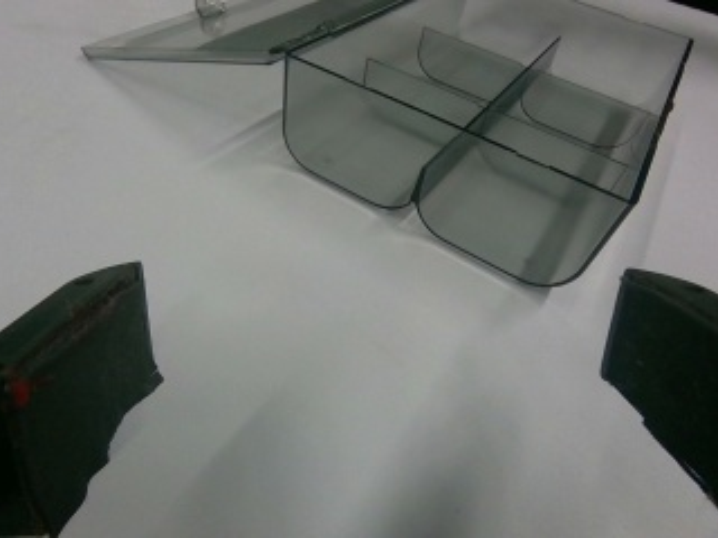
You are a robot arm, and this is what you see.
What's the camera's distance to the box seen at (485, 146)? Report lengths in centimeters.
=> 14.9 centimeters or so.
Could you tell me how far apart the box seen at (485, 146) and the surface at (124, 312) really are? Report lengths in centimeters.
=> 11.3 centimeters or so.
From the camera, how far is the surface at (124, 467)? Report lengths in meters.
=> Its depth is about 0.109 meters.
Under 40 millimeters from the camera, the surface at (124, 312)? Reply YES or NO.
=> NO.
